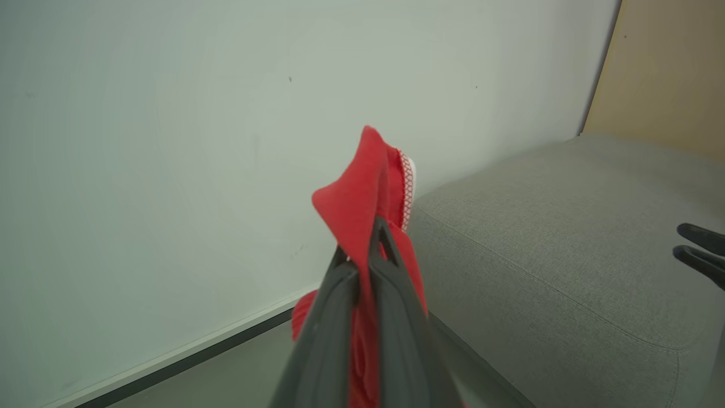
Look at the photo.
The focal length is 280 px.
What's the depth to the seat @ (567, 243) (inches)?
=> 18.3 inches.
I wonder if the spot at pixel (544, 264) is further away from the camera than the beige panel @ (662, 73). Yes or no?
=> No.
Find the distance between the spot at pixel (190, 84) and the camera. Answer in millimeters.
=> 423 millimeters.
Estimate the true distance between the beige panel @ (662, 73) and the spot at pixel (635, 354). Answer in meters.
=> 1.158 meters.
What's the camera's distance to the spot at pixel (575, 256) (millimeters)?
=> 441 millimeters.
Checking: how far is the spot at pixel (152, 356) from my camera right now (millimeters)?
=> 566 millimeters.
